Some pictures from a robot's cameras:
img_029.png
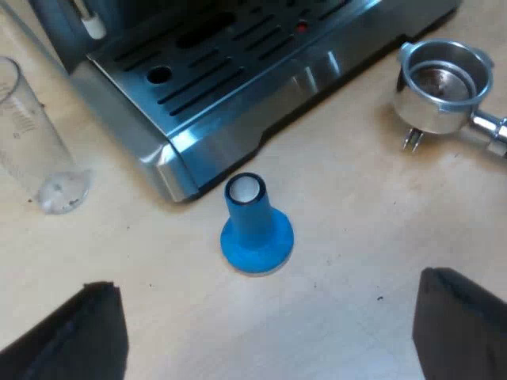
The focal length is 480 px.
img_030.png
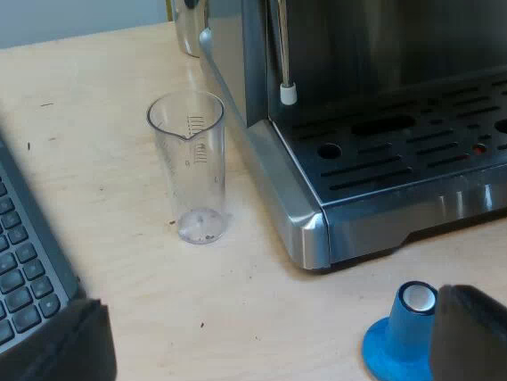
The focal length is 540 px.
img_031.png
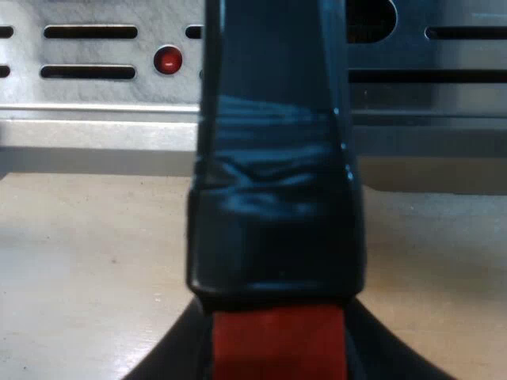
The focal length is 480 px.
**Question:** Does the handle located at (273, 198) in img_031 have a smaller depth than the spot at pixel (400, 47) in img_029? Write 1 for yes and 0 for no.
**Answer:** 1

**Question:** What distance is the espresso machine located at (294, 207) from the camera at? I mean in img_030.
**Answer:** 38.5 cm

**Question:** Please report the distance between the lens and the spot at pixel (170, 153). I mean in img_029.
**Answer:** 32.3 cm

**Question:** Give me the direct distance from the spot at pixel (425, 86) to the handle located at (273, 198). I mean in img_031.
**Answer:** 11.0 cm

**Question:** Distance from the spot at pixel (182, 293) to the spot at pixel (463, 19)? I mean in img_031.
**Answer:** 16.4 cm

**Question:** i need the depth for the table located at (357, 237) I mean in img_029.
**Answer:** 33.3 cm

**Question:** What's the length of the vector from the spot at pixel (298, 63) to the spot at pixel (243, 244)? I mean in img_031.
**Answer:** 3.9 cm

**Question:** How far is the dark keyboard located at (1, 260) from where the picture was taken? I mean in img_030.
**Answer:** 40.6 cm

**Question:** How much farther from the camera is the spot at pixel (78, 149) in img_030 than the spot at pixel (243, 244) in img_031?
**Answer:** 44.4 cm

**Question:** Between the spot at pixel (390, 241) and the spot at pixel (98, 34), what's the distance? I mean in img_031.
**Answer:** 15.2 cm

